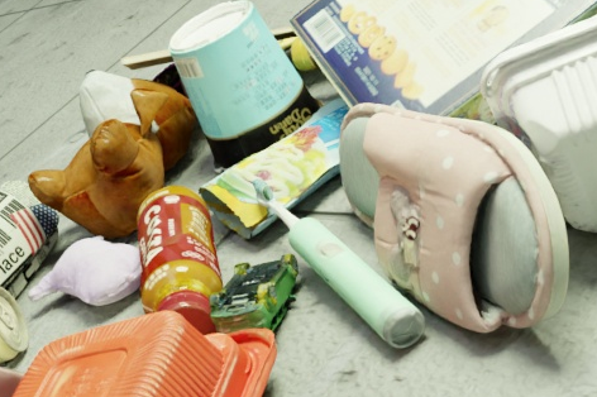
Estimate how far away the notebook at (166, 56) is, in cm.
108.7
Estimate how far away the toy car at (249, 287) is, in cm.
76.1
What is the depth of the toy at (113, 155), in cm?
102.7
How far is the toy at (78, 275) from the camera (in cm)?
91.4
